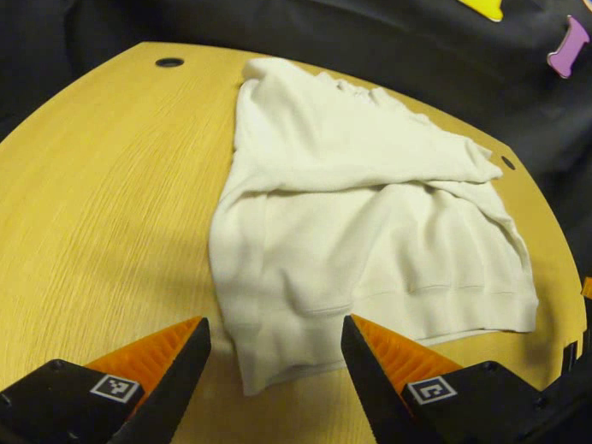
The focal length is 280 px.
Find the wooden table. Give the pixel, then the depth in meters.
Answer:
(80, 206), 0.178 meters

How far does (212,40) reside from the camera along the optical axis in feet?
1.502

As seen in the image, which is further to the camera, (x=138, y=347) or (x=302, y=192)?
(x=302, y=192)

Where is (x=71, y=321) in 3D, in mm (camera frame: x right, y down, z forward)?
(-151, 80, 127)

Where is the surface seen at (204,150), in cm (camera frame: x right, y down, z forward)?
(-9.1, -8.1, 25.5)

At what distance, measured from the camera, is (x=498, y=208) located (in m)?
0.340

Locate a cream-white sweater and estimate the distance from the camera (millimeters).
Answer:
(354, 223), 232 millimeters

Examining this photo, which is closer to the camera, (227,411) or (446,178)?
(227,411)

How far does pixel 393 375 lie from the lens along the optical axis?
87mm

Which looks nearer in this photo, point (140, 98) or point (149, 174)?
point (149, 174)

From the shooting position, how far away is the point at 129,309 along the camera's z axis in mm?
149

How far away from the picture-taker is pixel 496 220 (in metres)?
0.321

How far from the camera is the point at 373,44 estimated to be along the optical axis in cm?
45.8

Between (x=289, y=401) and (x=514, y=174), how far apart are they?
70.2cm

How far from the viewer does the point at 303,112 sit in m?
0.294

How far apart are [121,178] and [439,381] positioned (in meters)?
0.271

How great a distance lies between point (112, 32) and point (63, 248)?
636mm

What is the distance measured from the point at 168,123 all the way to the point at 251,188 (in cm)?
14.6

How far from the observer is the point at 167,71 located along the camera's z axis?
35.1cm
